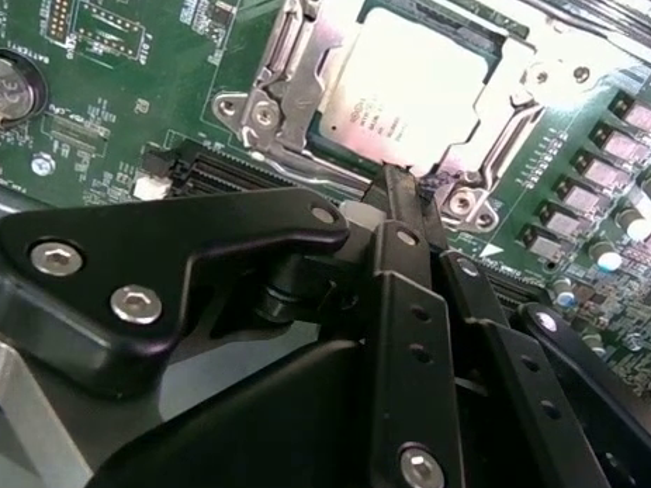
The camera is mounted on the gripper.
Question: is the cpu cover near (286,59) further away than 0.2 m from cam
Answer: No

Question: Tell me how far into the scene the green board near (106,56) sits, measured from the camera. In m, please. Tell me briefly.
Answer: Looks like 0.174 m.

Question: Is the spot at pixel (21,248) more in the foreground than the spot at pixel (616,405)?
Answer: Yes

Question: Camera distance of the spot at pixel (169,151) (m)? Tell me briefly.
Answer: Roughly 0.176 m.

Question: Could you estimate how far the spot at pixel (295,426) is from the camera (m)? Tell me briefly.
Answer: Approximately 0.072 m.

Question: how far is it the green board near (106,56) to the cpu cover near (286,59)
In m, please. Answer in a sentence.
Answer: I get 0.057 m.

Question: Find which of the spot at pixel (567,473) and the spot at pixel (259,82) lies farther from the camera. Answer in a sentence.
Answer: The spot at pixel (259,82) is deeper.

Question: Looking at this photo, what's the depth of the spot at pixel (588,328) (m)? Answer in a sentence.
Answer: I'd estimate 0.212 m.

